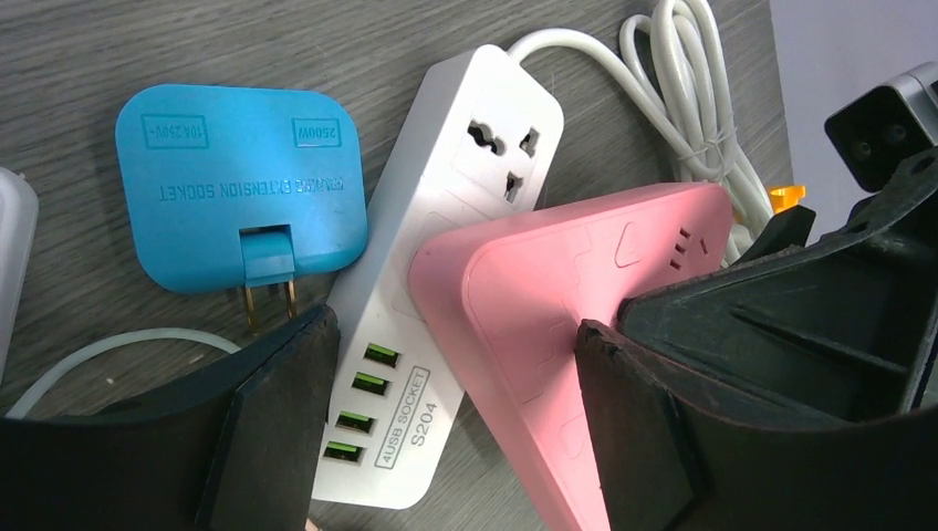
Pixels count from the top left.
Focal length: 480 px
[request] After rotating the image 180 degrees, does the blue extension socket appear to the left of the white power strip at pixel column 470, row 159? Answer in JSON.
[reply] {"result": "no"}
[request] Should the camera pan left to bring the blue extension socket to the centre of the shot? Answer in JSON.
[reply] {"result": "yes"}
